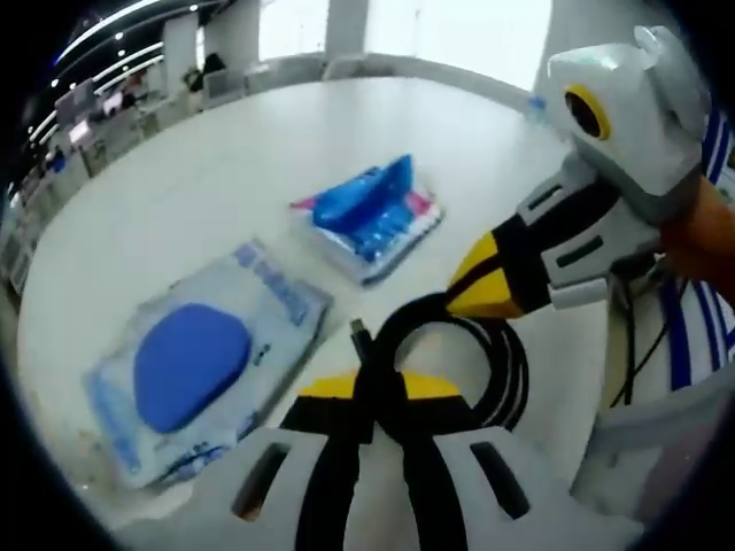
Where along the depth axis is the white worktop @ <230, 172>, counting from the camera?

11.0 inches.

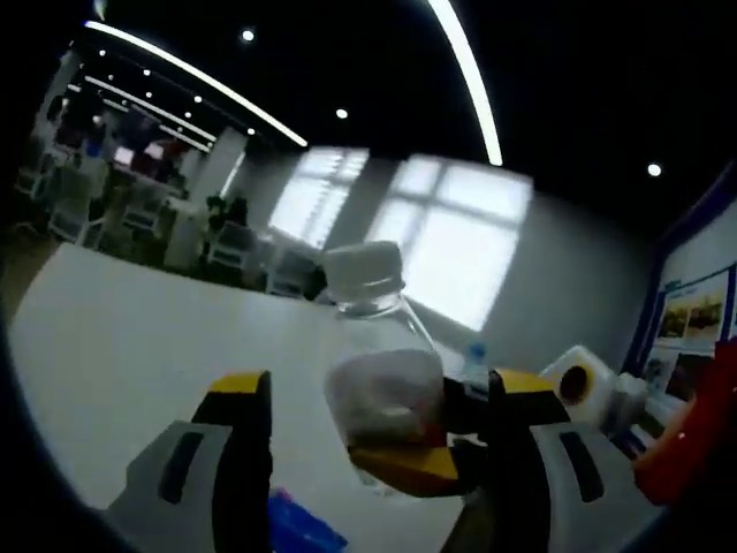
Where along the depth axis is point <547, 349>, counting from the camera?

70.7 inches.

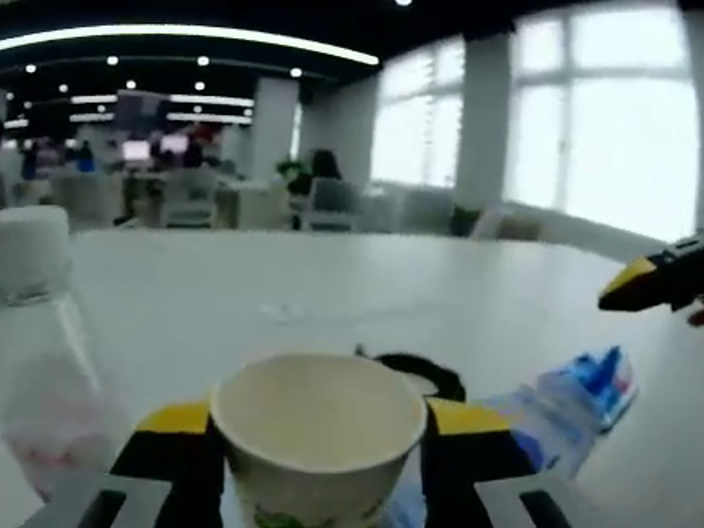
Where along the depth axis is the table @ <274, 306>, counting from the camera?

18.4 inches.

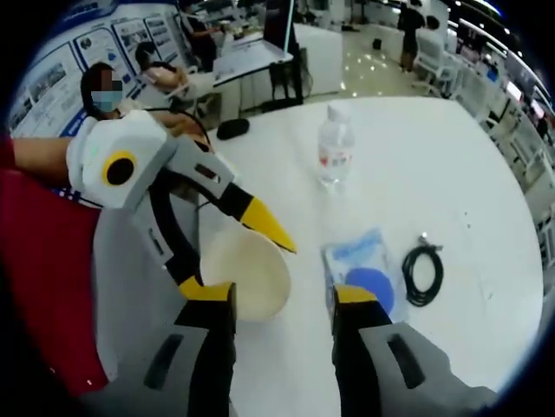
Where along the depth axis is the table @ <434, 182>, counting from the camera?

12.9 inches.

